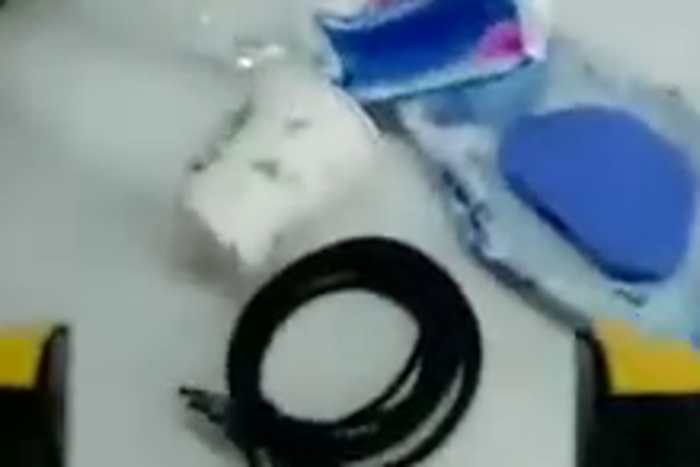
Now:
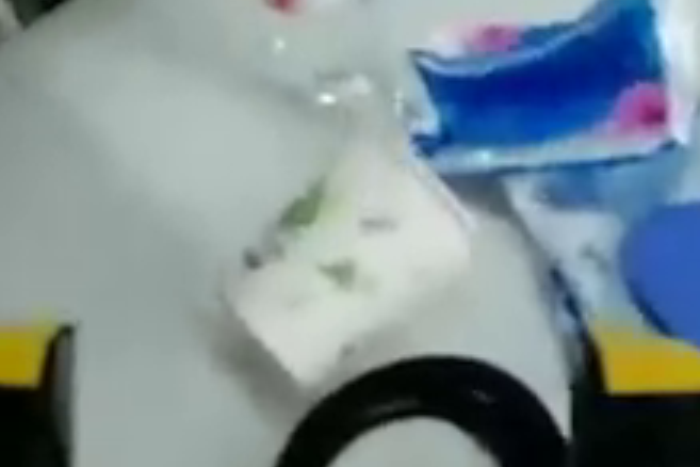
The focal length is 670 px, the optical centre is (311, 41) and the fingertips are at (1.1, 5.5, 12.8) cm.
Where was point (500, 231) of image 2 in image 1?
[397, 148]
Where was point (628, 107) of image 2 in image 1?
[491, 39]
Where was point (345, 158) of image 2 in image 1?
[266, 79]
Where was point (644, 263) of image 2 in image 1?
[516, 159]
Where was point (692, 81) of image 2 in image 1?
[544, 16]
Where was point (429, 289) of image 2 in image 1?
[341, 181]
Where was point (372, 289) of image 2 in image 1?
[295, 181]
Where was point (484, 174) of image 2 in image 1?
[380, 102]
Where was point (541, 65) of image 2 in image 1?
[421, 14]
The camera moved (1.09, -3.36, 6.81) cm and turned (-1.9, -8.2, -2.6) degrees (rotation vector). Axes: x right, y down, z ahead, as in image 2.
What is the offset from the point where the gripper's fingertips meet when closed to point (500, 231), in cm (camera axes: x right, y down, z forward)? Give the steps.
Match in image 1: (397, 148)
Lens distortion: too large to triangulate
Estimated depth ≈ 27.0 cm
Right of the camera ≈ 8.0 cm
Down from the camera ≈ 8.1 cm
From the fingertips = (right, down, depth) - fingertips = (8.0, 8.1, 27.0) - (1.1, 5.5, 12.8) = (6.9, 2.6, 14.2) cm
Between the fingers? no
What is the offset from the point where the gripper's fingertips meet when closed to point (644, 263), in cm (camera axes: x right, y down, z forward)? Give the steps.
Match in image 1: (516, 159)
Lens distortion: too large to triangulate
Estimated depth ≈ 22.1 cm
Right of the camera ≈ 12.6 cm
Down from the camera ≈ 8.4 cm
From the fingertips = (right, down, depth) - fingertips = (12.6, 8.4, 22.1) - (1.1, 5.5, 12.8) = (11.5, 2.9, 9.3) cm
Between the fingers? no
